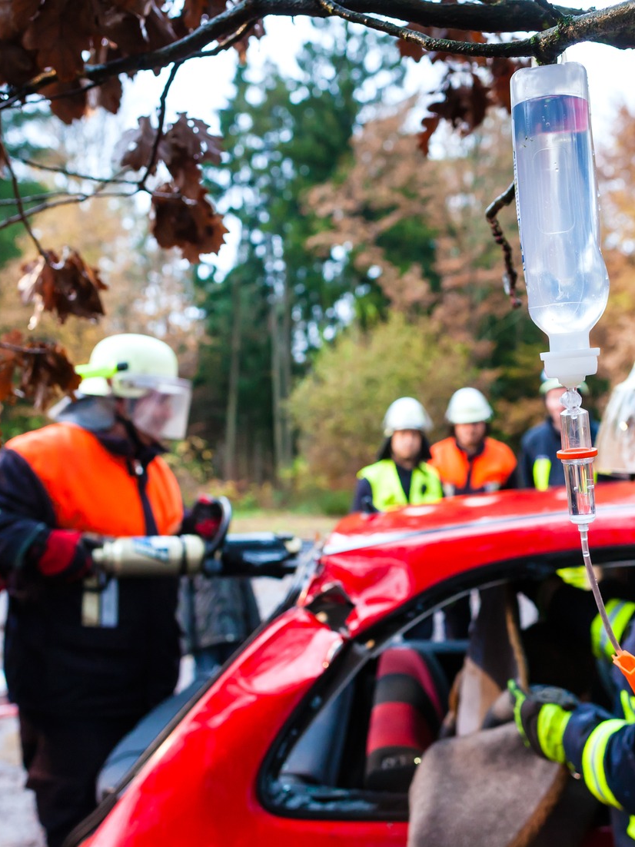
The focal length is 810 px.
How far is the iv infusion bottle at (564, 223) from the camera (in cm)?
90.9
